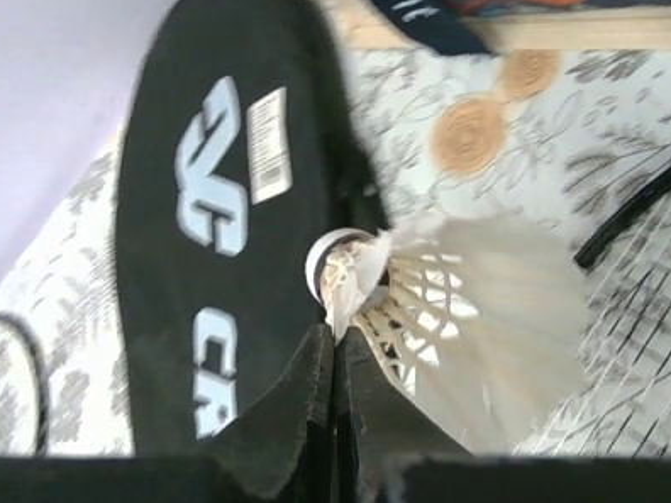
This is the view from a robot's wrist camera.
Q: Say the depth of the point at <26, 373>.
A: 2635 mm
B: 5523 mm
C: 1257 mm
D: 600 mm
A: D
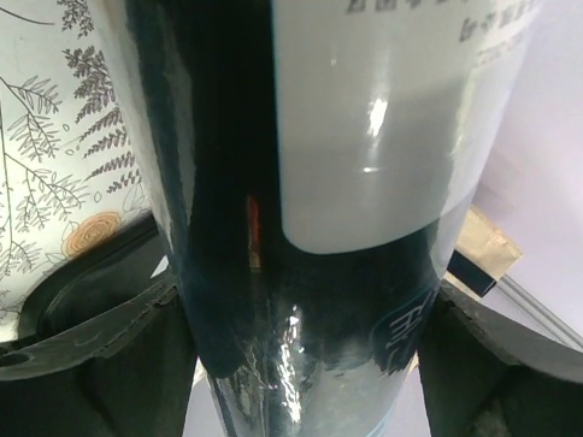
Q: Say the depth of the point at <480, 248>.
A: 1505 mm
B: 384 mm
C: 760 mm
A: C
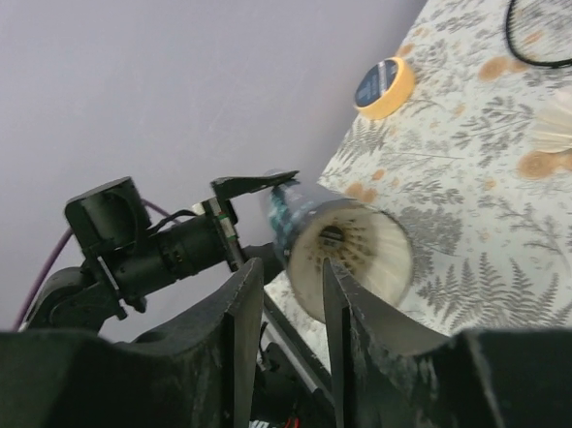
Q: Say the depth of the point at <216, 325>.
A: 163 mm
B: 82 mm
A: B
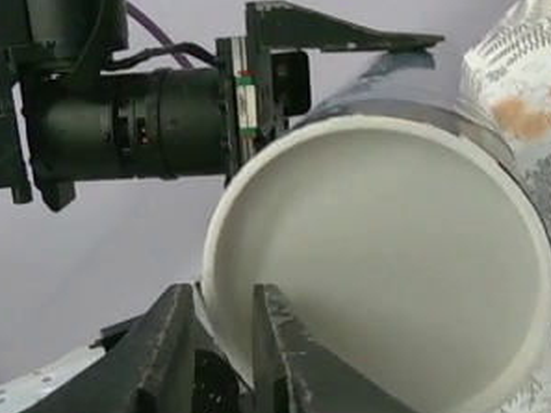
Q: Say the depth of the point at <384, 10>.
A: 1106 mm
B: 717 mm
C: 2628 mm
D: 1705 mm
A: B
